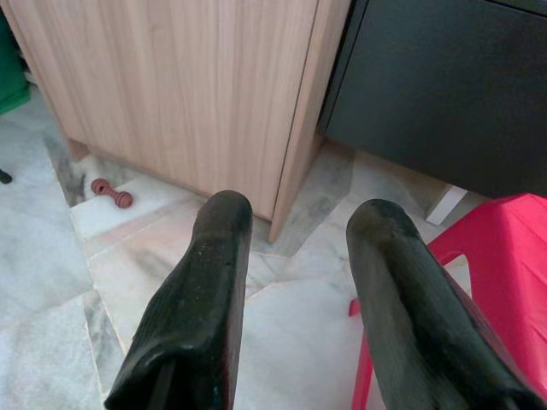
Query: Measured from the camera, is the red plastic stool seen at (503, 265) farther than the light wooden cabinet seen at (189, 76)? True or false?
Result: false
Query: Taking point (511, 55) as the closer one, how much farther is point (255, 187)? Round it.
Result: 17 centimeters
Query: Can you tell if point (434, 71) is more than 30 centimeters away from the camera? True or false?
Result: true
